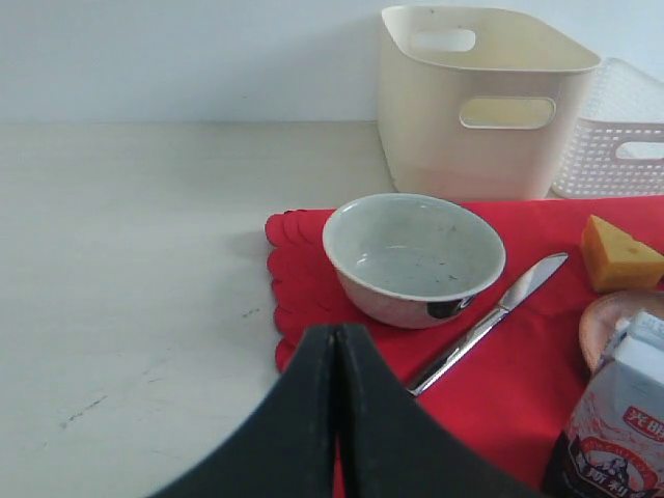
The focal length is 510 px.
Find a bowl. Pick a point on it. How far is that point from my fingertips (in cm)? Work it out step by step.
Where the fingertips would meet: at (337, 362), depth ≈ 12.0 cm
Bowl: at (414, 254), depth ≈ 40.5 cm
Forward = object depth − fingertip depth = 40.5 − 12.0 = 28.5 cm
Right of the fingertips ≈ 6.5 cm
Down from the fingertips ≈ -0.9 cm
Straight-line distance = √(forward² + right² + down²) = √(28.5² + 6.5² + (-0.9)²) = 29.2 cm
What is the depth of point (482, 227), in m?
0.36
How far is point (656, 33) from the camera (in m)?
0.63
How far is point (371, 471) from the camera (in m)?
0.06
